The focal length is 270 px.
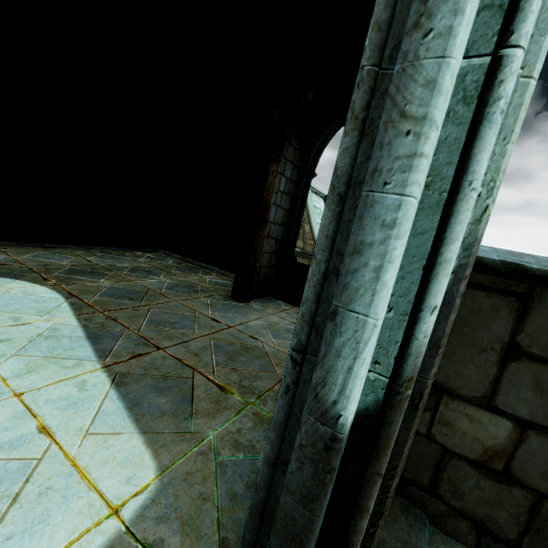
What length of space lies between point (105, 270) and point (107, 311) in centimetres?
224

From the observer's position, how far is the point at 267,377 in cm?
290

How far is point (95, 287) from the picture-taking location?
438 cm

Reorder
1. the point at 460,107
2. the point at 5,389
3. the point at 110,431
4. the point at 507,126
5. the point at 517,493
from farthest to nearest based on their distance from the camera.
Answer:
1. the point at 5,389
2. the point at 110,431
3. the point at 517,493
4. the point at 507,126
5. the point at 460,107

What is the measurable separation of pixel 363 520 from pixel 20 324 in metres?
3.52

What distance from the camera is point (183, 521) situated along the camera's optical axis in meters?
1.39

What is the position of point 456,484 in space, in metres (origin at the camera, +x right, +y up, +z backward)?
(1.06, -1.22, -1.59)

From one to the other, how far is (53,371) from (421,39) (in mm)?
3035

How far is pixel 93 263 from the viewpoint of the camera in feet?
18.9

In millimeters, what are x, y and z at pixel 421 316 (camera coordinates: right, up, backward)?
(433, -124, -803)

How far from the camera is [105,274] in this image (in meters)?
5.17

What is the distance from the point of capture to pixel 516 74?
0.70 m

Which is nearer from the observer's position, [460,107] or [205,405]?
[460,107]

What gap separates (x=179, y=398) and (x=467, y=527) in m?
2.07

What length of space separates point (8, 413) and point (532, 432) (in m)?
3.08

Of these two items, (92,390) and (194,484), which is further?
(92,390)

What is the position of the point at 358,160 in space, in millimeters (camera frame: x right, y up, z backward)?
(277, 372, -899)

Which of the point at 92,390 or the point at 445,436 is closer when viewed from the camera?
the point at 445,436

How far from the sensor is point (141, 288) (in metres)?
4.81

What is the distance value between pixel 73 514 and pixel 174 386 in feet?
3.64

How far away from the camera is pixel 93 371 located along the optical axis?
2369 millimetres

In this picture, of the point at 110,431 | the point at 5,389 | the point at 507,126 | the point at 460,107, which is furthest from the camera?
the point at 5,389

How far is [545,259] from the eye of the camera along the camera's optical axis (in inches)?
65.4
